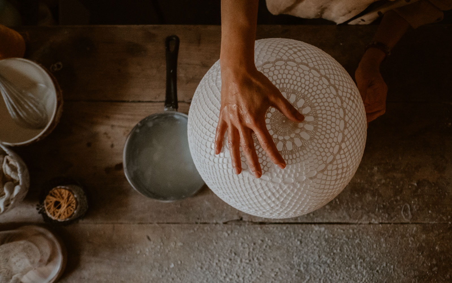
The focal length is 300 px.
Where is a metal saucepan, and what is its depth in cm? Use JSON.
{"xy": [162, 147], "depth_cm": 63.0}
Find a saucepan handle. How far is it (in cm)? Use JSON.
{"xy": [171, 72], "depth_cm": 60.3}
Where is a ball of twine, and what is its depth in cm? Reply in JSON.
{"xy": [62, 201], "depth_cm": 57.5}
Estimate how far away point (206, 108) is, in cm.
36.7
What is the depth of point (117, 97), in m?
0.652
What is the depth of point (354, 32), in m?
0.632
